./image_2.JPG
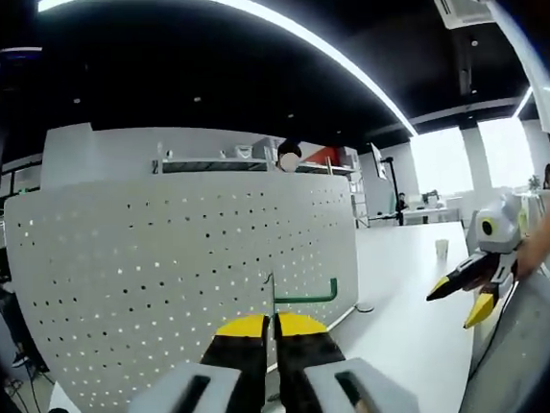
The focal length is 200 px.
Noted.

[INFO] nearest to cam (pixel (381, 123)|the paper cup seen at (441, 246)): paper cup seen at (441, 246)
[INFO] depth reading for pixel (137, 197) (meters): 0.2
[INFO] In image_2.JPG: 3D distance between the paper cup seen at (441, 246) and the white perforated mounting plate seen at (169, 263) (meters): 1.0
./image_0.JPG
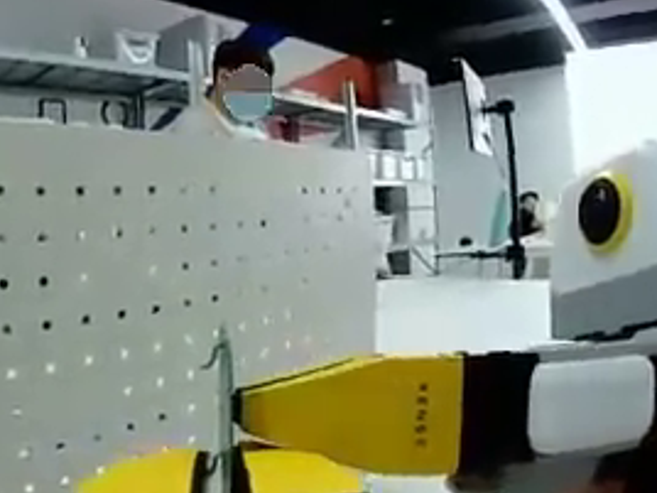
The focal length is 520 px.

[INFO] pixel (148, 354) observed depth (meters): 0.3
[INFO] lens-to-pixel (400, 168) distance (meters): 4.5
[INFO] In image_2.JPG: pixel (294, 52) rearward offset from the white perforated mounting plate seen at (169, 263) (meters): 1.7
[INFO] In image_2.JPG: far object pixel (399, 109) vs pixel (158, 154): pixel (399, 109)
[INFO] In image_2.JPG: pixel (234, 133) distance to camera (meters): 3.2
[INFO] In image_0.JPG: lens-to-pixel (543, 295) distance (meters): 1.6
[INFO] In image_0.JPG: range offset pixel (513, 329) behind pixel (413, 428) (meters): 1.1
